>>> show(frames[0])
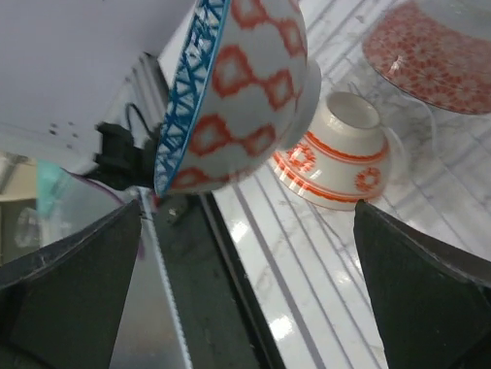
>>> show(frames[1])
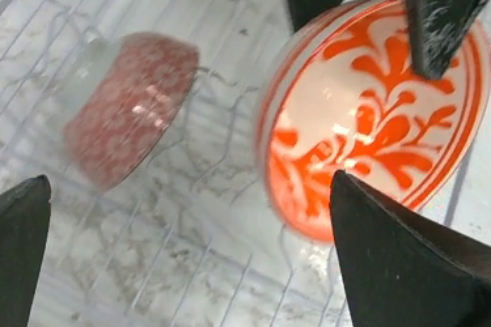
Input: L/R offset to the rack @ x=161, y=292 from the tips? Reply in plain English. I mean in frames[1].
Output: Measured left/right from the fingertips, the rack @ x=161, y=292 sits 2.2 cm left.
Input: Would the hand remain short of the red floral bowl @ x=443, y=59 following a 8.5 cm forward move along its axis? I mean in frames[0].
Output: Yes.
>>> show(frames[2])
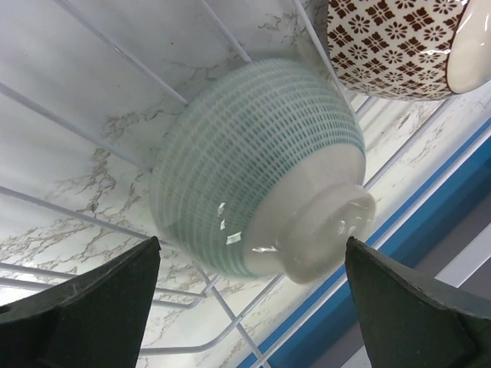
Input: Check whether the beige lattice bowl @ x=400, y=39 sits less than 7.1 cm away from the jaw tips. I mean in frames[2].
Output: No.
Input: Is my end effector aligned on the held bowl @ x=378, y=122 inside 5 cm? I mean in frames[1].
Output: No.
